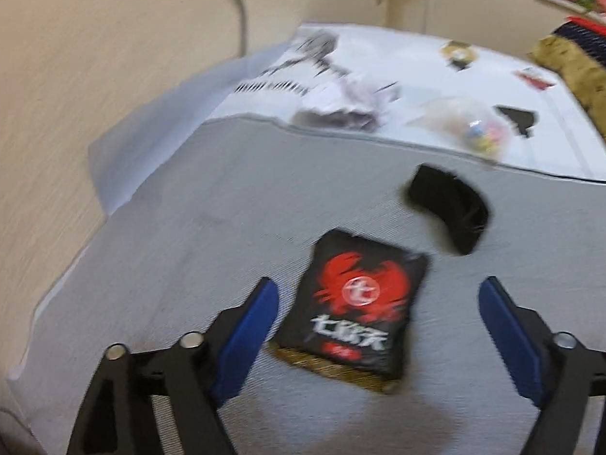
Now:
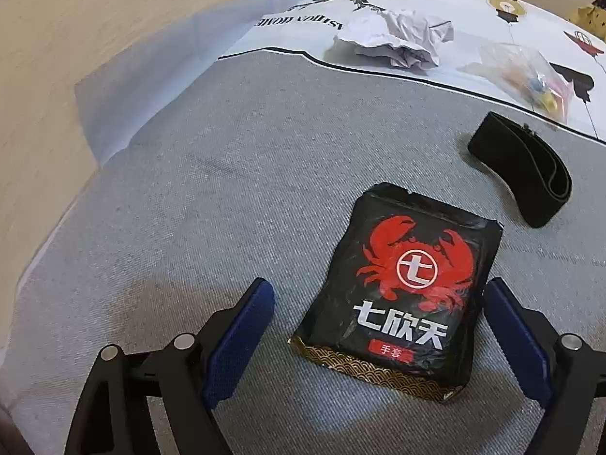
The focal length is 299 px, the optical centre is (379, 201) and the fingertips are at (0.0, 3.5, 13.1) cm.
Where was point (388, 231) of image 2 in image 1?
[339, 264]
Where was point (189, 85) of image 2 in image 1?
[178, 146]
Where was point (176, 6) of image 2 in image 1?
[166, 75]
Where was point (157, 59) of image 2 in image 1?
[152, 123]
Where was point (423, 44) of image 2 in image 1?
[373, 106]
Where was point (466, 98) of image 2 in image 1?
[409, 151]
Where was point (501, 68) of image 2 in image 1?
[443, 118]
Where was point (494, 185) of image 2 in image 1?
[427, 222]
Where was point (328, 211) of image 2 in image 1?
[293, 251]
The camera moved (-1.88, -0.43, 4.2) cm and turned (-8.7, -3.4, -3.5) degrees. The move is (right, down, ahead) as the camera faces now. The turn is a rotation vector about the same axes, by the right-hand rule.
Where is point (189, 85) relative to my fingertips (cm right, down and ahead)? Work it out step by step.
In image 1: (178, 146)
Lens distortion: too large to triangulate
Depth ≈ 20.5 cm
Right of the camera ≈ -16.4 cm
Down from the camera ≈ -10.0 cm
From the fingertips = (right, down, depth) - fingertips = (-16.4, -10.0, 20.5) - (0.0, 3.5, 13.1) = (-16.4, -13.5, 7.4) cm
Would the fingertips close on that exact spot? no
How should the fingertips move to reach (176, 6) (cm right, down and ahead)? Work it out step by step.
In image 1: (166, 75)
Lens distortion: too large to triangulate
Depth ≈ 16.3 cm
Right of the camera ≈ -16.8 cm
Down from the camera ≈ -16.1 cm
From the fingertips = (right, down, depth) - fingertips = (-16.8, -16.1, 16.3) - (0.0, 3.5, 13.1) = (-16.8, -19.6, 3.2) cm
Would the fingertips close on that exact spot? no
